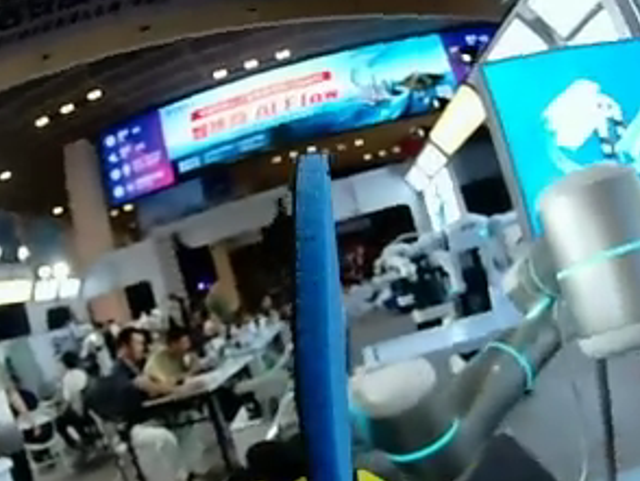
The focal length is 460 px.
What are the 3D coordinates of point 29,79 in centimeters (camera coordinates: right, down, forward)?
(-326.0, -190.5, 422.3)

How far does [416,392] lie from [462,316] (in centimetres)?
294.1

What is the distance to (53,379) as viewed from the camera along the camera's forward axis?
16.910 ft

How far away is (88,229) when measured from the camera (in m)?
6.275

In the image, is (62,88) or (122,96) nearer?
(62,88)

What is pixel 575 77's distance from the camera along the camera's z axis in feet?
4.603

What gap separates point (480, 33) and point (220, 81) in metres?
3.742

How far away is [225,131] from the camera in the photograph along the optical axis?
20.660 feet

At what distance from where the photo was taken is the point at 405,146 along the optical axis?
6216 mm

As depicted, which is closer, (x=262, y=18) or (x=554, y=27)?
(x=554, y=27)

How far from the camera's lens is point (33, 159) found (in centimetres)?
628.4

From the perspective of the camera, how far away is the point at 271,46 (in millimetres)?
5992

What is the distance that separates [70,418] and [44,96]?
160.40 inches

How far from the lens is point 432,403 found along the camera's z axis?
481mm

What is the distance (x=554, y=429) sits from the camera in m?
2.276

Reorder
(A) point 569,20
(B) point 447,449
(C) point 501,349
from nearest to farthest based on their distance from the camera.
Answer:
(B) point 447,449
(C) point 501,349
(A) point 569,20

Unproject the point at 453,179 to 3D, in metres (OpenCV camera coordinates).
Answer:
(1.748, -0.828, 5.873)

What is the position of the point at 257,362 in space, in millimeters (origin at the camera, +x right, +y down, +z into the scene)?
(-552, 1060, 3922)

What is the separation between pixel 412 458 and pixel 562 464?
6.534 feet

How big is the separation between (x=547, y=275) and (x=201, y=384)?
10.262 ft

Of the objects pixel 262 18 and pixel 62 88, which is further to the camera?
pixel 62 88

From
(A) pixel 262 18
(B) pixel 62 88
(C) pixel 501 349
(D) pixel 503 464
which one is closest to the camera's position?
(C) pixel 501 349

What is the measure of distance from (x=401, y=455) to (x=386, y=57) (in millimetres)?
6284
